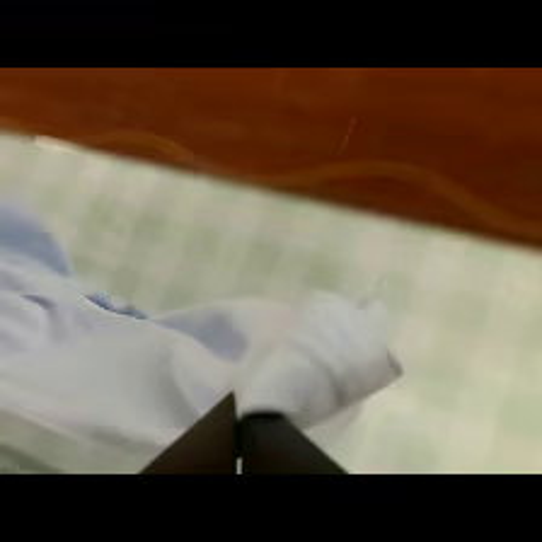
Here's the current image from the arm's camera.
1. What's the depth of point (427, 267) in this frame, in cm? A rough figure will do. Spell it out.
Fifty-nine centimetres.
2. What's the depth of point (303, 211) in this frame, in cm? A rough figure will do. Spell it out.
Sixty-five centimetres.
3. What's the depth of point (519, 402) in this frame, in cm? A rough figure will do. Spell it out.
Fifty-three centimetres.
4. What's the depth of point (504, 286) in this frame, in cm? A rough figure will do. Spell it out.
Fifty-six centimetres.
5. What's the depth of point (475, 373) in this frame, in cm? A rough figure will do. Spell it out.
Fifty-four centimetres.
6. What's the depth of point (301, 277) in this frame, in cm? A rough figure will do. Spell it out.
Sixty-two centimetres.
